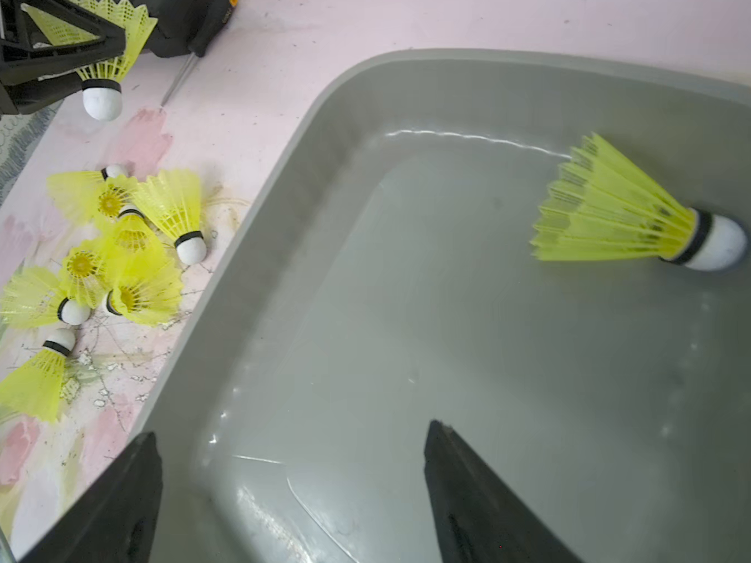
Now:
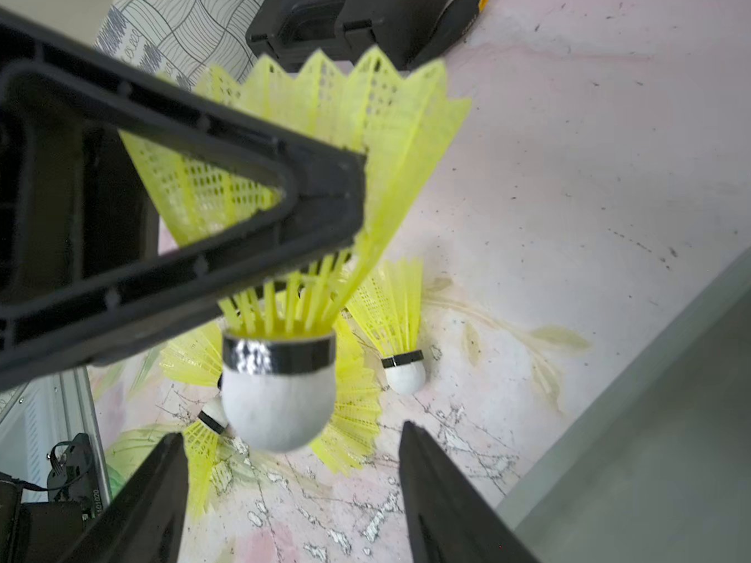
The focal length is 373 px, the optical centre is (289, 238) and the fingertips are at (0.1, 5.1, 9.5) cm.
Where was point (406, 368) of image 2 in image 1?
[188, 242]
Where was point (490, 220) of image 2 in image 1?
[242, 141]
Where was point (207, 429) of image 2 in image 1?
[51, 353]
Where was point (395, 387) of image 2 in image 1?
[187, 262]
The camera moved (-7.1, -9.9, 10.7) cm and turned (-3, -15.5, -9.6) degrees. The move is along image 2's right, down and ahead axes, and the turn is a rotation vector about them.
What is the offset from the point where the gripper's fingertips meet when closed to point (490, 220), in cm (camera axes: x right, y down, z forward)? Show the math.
Same point in image 1: (242, 141)
Lens distortion: small
With the camera's turn undone = (242, 141) rotated by (3, 15.5, 9.6) degrees = (362, 121)
Parallax in x = 362 - 490 = -128 px
Pixels from centre = 362 - 289 = 73 px
Depth = (focal length · move right - pixels from centre · move ahead) / parallax = (373 · (-7.1) - 73 · 10.7) / (-128) = (-2648.3 - 781.1) / (-128) = -3429.4 / (-128) = 26.8 cm
Right of the camera = (x - centre x) · depth / focal length = (490 - 289) · 26.8 / 373 = 14.4 cm
Down from the camera = (y - centre y) · depth / focal length = (220 - 238) · 26.8 / 373 = -1.3 cm
Offset = (right, down, depth) - fingertips = (14.4, -1.3, 26.8) - (0.1, 5.1, 9.5) = (14.3, -6.4, 17.3) cm
If I closed now, would that point be between the fingertips? no
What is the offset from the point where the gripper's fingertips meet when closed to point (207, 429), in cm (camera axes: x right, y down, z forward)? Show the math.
Same point in image 1: (51, 353)
Lens distortion: small
With the camera's turn undone = (51, 353) rotated by (3, 15.5, 9.6) degrees = (165, 291)
Parallax in y = 291 - 429 = -138 px
Pixels from centre = 291 - 238 = 53 px
Depth = (focal length · move down - pixels from centre · move ahead) / parallax = (373 · (-9.9) - 53 · 10.7) / (-138) = (-3692.7 - 567.1) / (-138) = -4259.8 / (-138) = 30.9 cm
Right of the camera ≈ -6.8 cm
Down from the camera ≈ 14.8 cm
Offset = (right, down, depth) - fingertips = (-6.8, 14.8, 30.9) - (0.1, 5.1, 9.5) = (-6.9, 9.7, 21.4) cm
If I closed now, would that point be between the fingertips? no
